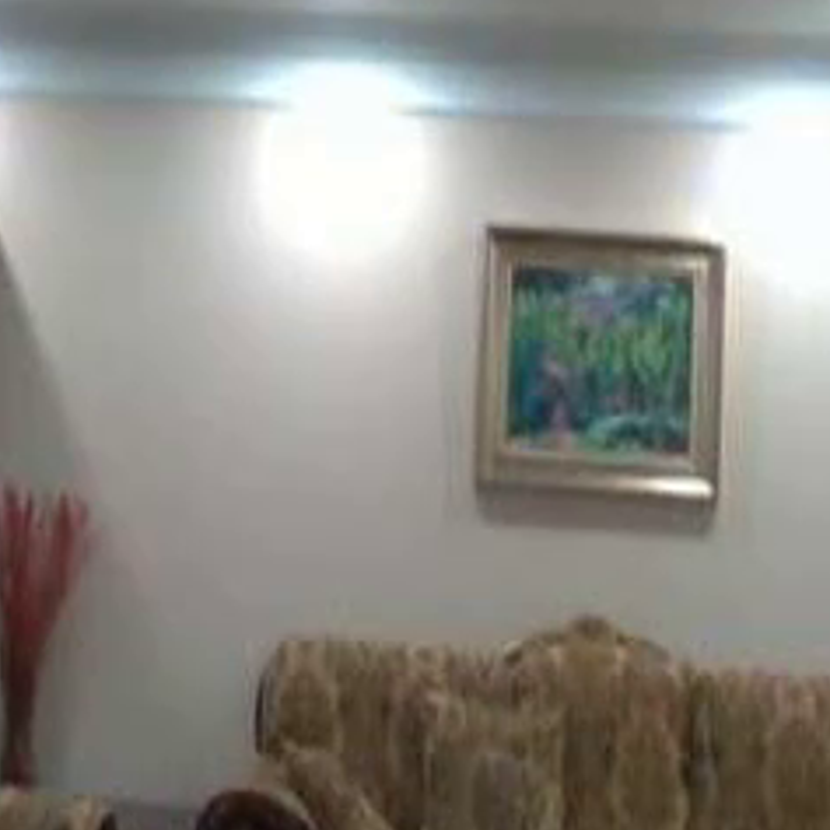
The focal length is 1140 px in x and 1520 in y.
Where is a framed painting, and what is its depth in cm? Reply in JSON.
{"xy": [600, 358], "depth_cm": 374.4}
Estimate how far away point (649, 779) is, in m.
3.32
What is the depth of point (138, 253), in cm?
386.6
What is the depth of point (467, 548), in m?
3.73
